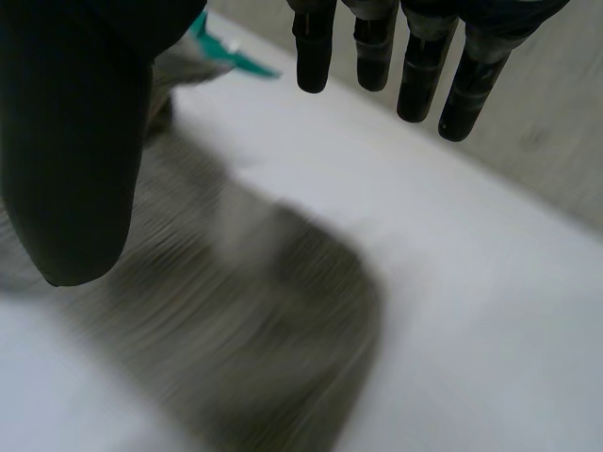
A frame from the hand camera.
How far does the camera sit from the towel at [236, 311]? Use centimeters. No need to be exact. Roughly 19 centimeters.
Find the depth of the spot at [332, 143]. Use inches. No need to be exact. Roughly 17 inches from the viewpoint.
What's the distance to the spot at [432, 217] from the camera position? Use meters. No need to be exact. 0.36 meters from the camera.
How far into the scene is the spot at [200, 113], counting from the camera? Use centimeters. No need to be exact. 36 centimeters, roughly.
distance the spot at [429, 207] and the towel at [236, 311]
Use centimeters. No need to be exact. About 26 centimeters apart.
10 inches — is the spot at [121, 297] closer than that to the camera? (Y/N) Y
